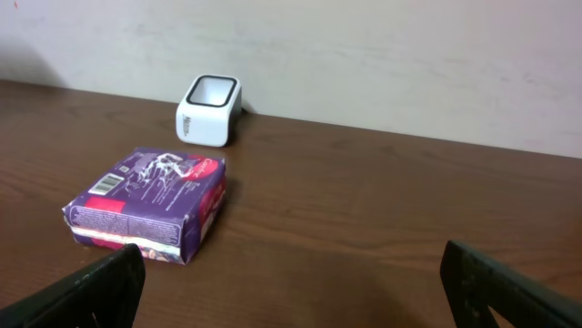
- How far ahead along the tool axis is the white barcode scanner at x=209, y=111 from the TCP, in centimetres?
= 37.6
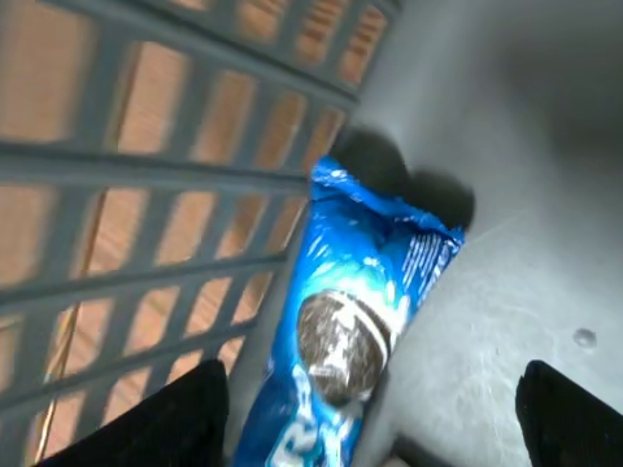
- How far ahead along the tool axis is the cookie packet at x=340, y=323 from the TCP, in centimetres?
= 5.6
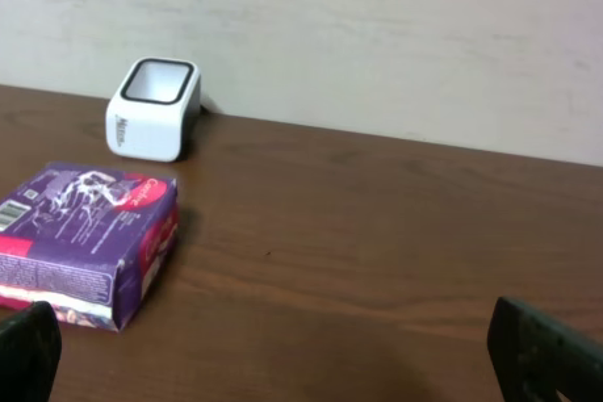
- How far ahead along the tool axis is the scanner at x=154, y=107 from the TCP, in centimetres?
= 38.0
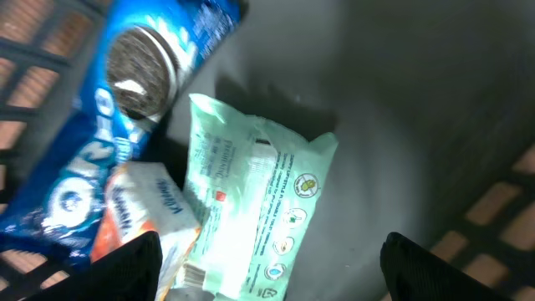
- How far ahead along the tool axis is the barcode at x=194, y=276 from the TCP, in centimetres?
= 3.3
